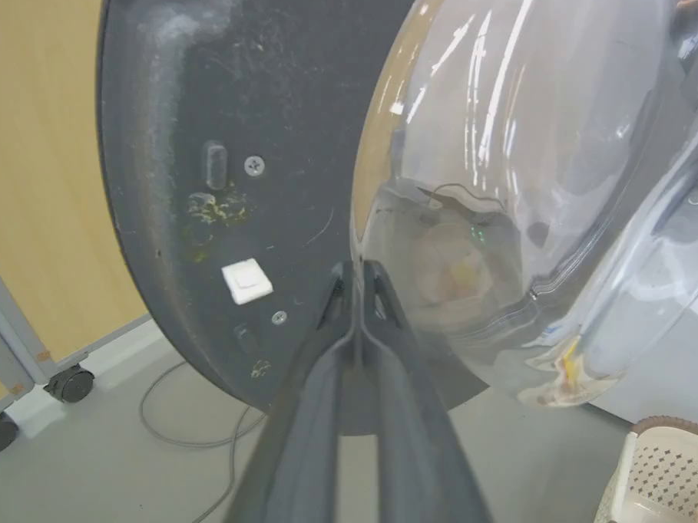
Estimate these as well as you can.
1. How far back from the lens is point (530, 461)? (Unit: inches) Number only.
22.2
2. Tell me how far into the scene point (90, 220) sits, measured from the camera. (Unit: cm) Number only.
70.1
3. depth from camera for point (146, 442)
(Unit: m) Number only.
0.643
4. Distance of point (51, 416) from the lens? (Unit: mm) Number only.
719
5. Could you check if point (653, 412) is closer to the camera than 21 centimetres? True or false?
False
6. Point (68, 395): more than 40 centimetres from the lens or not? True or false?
True
